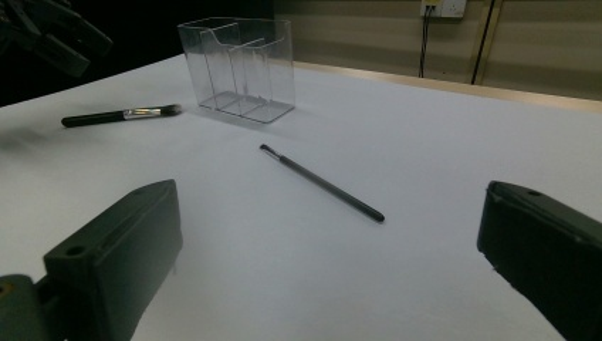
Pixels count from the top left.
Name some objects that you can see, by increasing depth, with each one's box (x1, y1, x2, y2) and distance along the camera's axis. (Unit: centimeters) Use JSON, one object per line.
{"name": "black makeup brush", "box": [260, 145, 385, 223], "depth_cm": 27.7}
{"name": "clear plastic organizer", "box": [177, 17, 295, 122], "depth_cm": 33.0}
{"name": "black makeup brush", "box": [61, 104, 182, 128], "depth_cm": 38.4}

